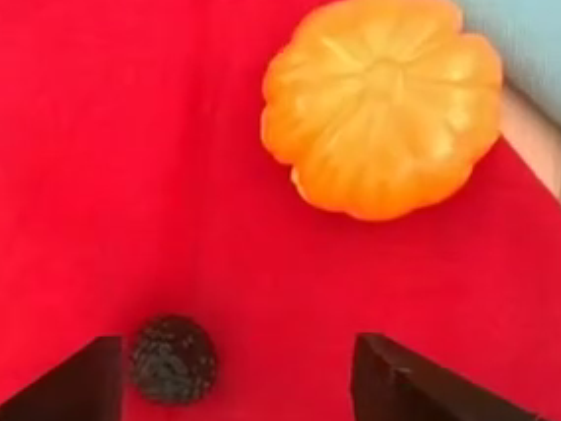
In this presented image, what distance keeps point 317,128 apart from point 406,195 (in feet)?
0.076

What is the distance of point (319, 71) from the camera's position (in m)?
0.137

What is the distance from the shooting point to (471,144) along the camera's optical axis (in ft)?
0.454

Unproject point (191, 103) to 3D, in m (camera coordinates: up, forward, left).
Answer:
(0.028, 0.166, 0.023)

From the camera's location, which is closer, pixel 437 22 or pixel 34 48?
pixel 437 22

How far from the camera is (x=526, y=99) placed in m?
0.163

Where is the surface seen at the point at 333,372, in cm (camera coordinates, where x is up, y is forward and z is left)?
(-2.5, 9.9, -0.8)

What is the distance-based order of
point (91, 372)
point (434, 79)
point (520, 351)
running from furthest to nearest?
point (520, 351), point (434, 79), point (91, 372)

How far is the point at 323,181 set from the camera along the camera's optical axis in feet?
0.466

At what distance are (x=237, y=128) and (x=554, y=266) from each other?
80 millimetres

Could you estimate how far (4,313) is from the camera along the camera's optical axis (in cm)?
16.0

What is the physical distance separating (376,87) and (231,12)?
5.5 centimetres

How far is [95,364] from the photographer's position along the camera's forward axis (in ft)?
0.286

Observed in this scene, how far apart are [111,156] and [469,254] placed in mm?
92

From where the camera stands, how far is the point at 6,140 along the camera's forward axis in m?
0.166

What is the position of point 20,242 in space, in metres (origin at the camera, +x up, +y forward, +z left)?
(-0.008, 0.163, 0.070)

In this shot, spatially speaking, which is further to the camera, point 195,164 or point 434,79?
point 195,164

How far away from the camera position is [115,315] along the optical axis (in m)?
0.157

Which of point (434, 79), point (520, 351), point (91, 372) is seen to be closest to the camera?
point (91, 372)

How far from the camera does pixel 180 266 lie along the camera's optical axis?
159 millimetres

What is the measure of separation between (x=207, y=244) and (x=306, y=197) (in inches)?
1.12

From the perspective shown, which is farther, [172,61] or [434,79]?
[172,61]

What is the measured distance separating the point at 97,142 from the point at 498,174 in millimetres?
99
